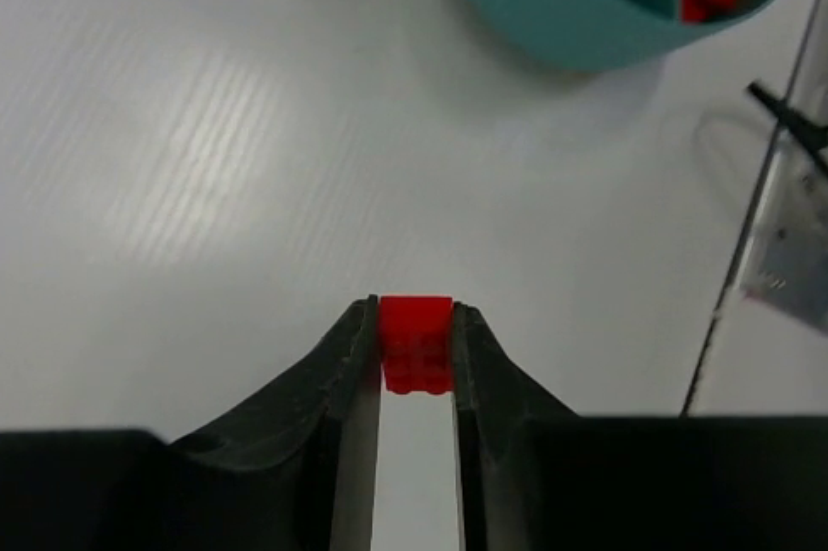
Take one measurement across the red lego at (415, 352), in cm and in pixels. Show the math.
Physical size ≈ 2.2 cm
Endpoints: (415, 296), (415, 391)
Size in the image = 391 - 296 = 95 px
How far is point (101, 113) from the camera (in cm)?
26.5
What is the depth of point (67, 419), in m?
0.257
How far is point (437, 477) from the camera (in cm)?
31.0
